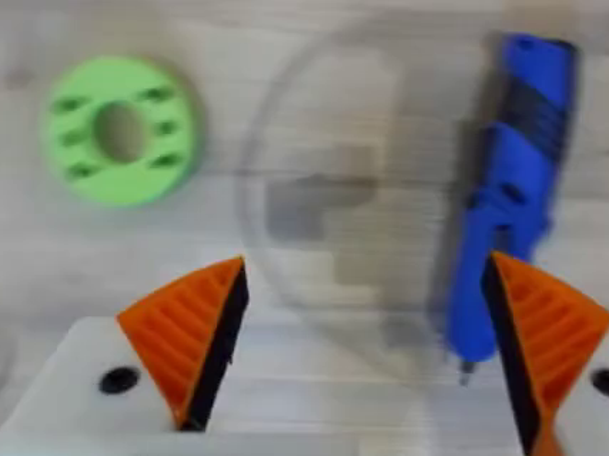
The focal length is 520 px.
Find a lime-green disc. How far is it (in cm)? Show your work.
Pixel: (124, 81)
Opposite edges: (43, 131), (196, 131)
Apparent size = 196 − 43 = 153 px
Real size ≈ 9.2 cm
Distance = focal length × real size ÷ apparent size = 520 × 9.2 ÷ 153 = 31.3 cm
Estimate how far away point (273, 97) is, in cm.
33.1
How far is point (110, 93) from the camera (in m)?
0.309
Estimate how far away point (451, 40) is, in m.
0.324
